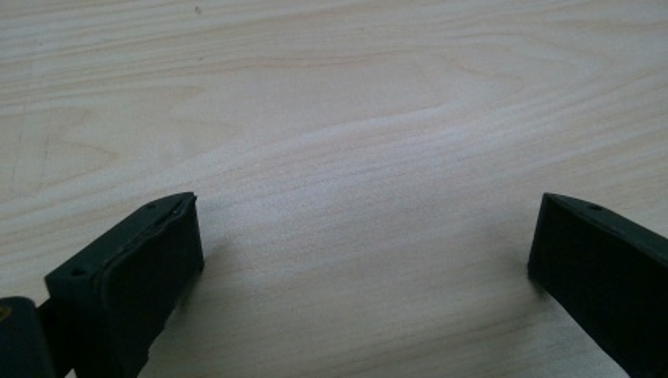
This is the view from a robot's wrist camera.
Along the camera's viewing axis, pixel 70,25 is 142 mm out.
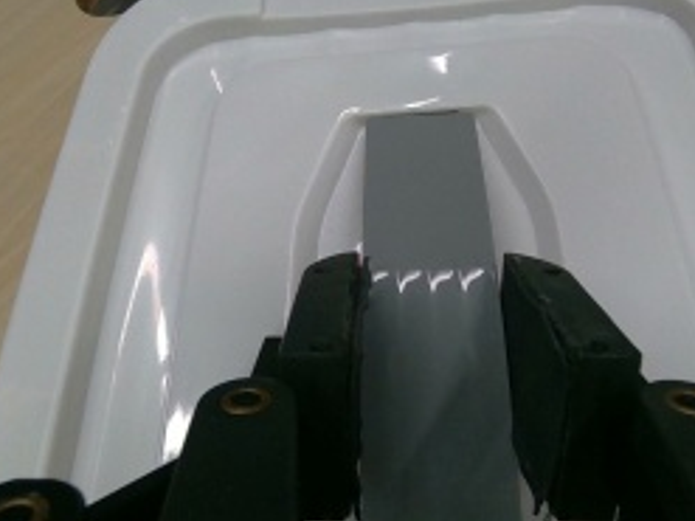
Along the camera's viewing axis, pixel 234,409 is 69 mm out.
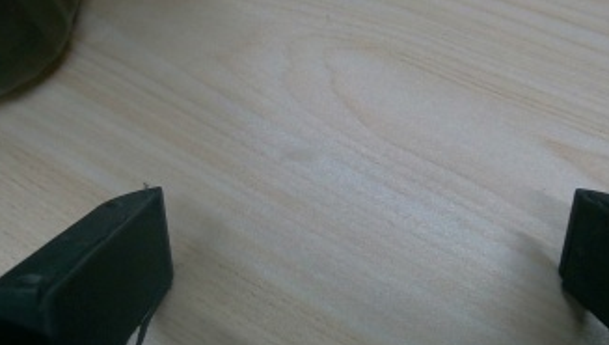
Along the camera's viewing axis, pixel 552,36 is 129 mm out.
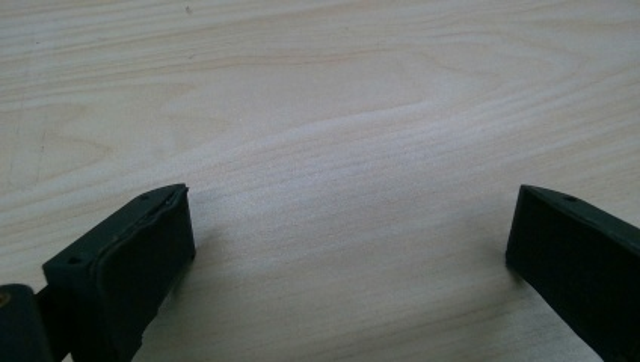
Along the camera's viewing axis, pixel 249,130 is 117 mm out.
